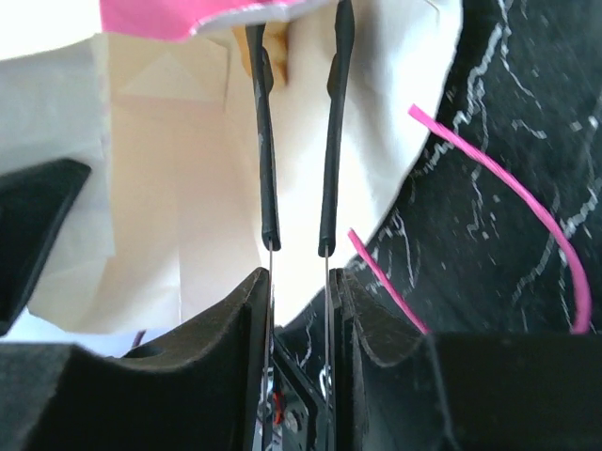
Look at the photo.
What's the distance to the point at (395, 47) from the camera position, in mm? 188 mm
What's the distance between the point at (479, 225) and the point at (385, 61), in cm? 9.1 cm
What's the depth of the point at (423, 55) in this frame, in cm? 17.3 cm
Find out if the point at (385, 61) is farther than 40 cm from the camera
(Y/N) N
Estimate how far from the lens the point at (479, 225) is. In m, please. 0.171 m
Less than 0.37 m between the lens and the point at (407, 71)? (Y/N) Y
